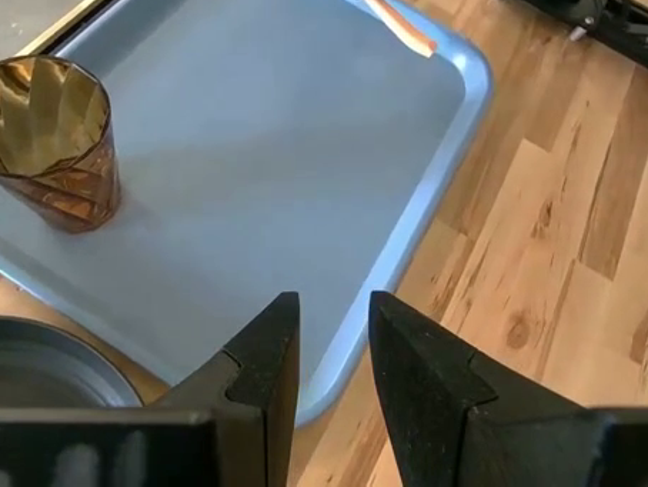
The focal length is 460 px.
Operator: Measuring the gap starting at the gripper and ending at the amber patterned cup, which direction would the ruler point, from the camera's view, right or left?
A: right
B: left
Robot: B: left
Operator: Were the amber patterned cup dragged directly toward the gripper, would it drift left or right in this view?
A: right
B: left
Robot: A: right
